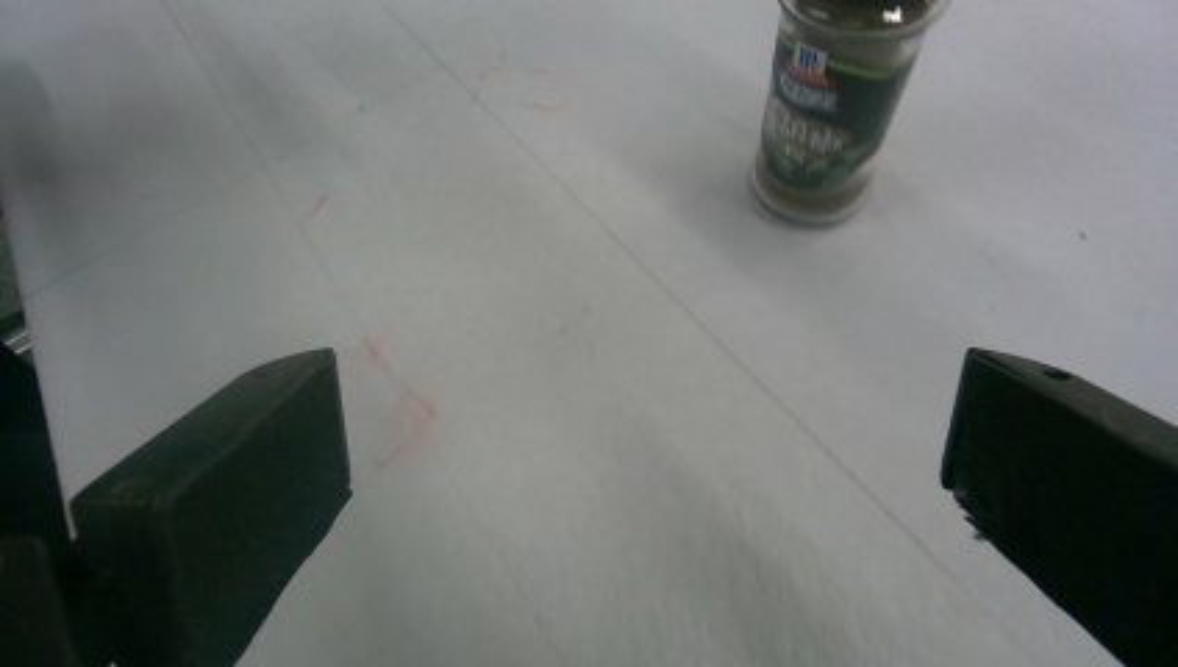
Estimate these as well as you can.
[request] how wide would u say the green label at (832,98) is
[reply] 1.4 inches
